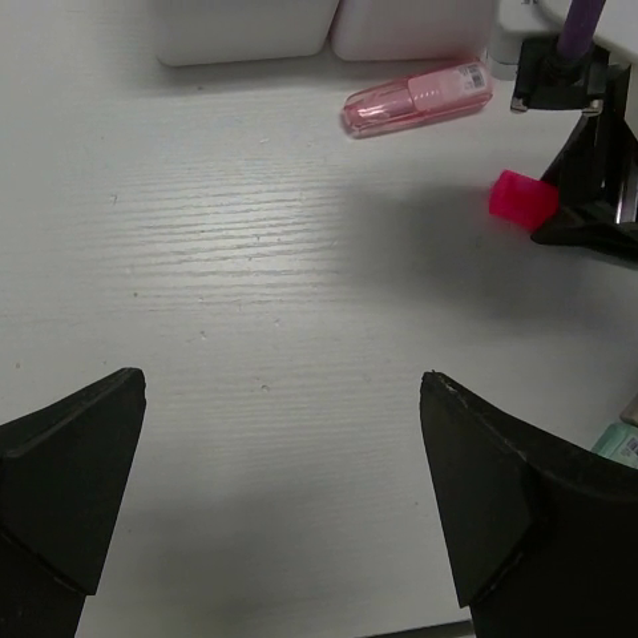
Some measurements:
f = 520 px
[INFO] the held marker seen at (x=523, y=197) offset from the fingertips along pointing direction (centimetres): 15.0
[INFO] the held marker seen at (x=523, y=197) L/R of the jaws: right
